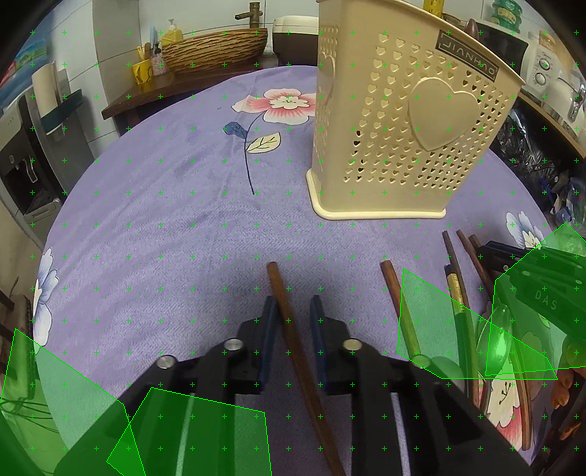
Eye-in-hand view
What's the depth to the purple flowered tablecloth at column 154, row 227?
Depth: 15.4 centimeters.
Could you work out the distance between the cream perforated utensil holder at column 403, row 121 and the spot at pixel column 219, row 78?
Around 63.1 centimeters, point to point.
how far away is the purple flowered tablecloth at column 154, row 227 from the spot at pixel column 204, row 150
Around 10.8 centimeters.
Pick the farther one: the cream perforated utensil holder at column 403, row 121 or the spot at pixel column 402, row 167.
Probably the spot at pixel column 402, row 167.
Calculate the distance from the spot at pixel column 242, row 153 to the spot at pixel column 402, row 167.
Roughly 15.3 centimeters in a straight line.
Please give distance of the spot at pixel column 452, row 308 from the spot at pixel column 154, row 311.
roughly 20.5 centimeters
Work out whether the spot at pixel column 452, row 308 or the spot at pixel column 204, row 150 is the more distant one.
The more distant is the spot at pixel column 204, row 150.
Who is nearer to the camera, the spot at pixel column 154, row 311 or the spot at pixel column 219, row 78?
The spot at pixel column 154, row 311 is closest.
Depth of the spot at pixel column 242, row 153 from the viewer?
It's 21.0 centimeters away.
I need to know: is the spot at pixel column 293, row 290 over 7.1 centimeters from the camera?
yes
